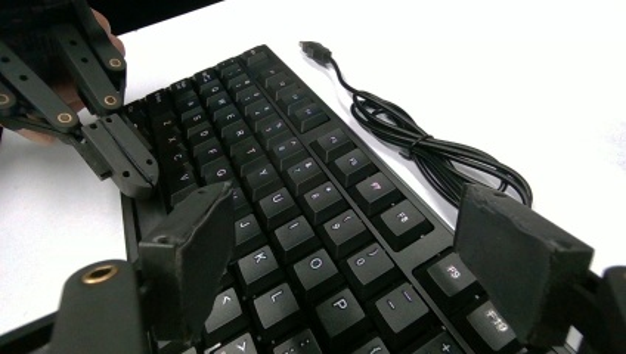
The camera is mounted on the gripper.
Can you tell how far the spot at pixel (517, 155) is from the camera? 17.0 cm
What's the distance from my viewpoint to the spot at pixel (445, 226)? 12.8 cm
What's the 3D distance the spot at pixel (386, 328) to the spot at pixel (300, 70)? 21.0 cm
